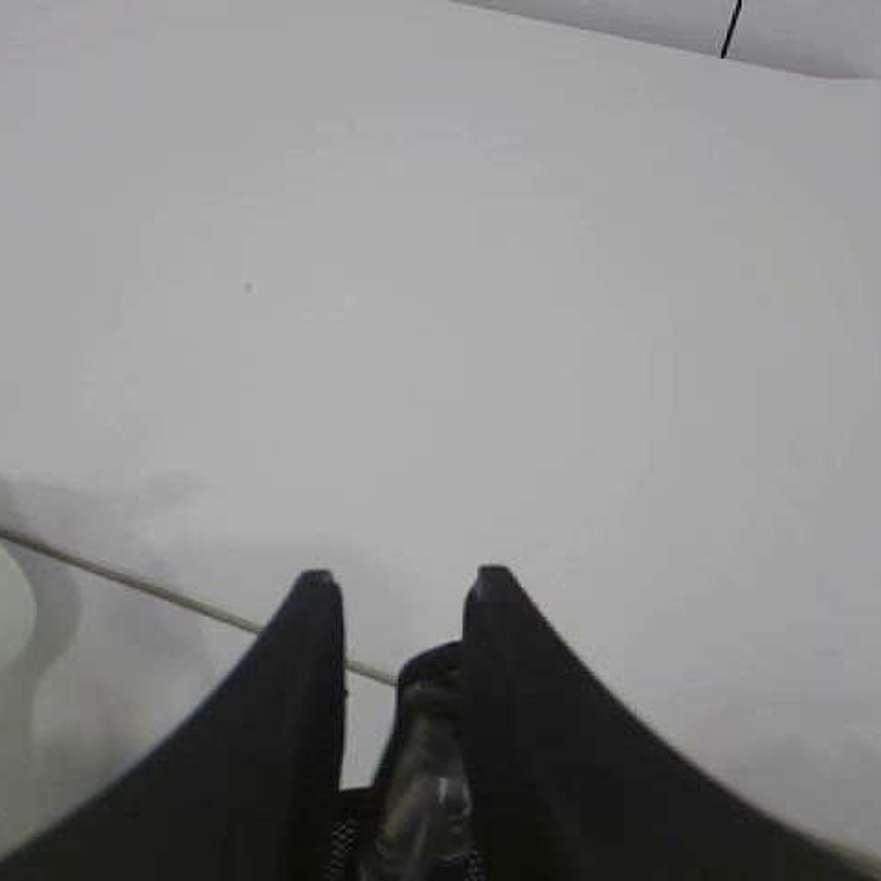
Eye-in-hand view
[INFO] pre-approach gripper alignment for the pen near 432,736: Right: 0.005 metres, then down: 0.029 metres
